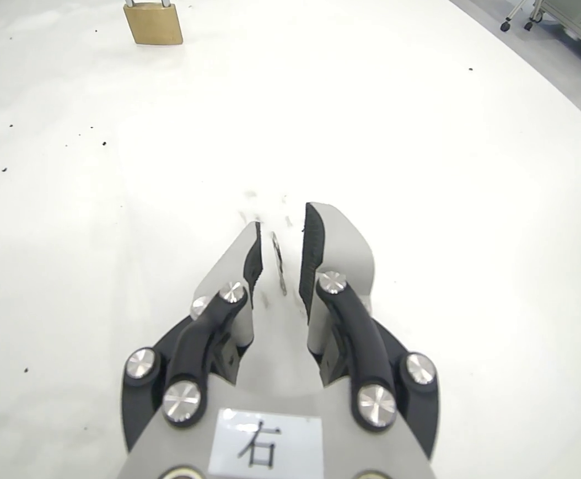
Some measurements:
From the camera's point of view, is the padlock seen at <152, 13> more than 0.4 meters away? nope
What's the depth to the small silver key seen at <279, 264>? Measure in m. It's roughly 0.156 meters from the lens.
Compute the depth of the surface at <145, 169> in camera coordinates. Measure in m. The camera is 0.172 meters from the surface at <145, 169>.
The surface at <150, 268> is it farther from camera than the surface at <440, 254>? nope
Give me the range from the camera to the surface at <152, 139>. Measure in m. Close to 0.183 meters.
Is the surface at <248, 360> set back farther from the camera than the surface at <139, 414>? yep
